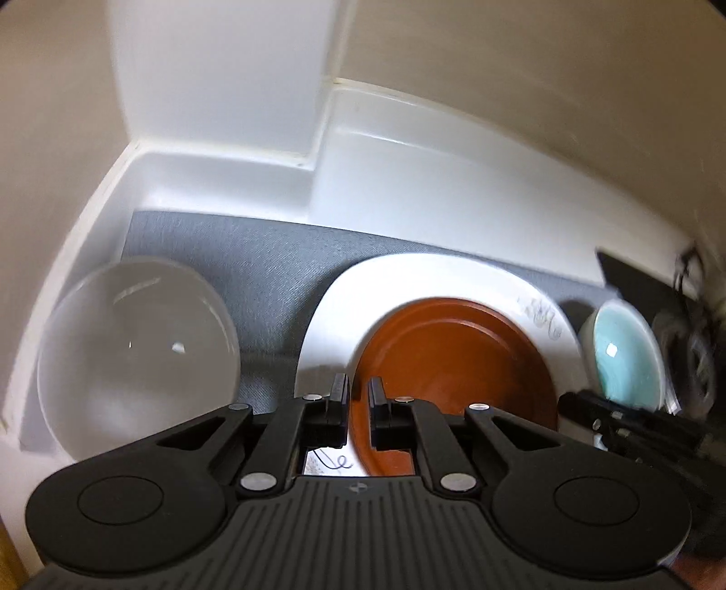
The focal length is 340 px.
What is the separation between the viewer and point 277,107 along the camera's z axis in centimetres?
19.7

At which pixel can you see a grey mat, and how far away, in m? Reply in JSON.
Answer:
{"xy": [254, 263], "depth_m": 0.230}

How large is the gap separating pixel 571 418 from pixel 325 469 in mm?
168

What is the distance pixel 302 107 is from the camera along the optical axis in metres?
0.198

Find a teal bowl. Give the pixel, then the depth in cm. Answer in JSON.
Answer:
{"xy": [629, 354], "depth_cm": 26.8}

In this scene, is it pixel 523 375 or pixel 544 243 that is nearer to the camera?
pixel 523 375

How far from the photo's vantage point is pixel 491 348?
233 mm

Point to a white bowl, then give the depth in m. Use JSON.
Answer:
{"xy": [136, 354], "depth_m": 0.181}

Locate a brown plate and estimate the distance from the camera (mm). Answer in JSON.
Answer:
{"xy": [454, 359], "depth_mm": 223}

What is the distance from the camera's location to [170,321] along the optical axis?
195 mm

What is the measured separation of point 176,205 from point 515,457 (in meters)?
0.272

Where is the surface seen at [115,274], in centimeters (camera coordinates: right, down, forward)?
(-15.6, -2.1, 17.7)

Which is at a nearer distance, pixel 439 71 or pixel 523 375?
pixel 523 375

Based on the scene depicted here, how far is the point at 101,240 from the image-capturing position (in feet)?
0.608

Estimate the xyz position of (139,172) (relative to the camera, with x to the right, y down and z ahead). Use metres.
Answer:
(-0.171, -0.105, 0.212)

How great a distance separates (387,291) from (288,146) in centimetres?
12.8

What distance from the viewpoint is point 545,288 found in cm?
29.7

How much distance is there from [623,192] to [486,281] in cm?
35.9

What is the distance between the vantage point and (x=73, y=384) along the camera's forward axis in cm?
15.6

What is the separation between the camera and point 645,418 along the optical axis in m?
0.154
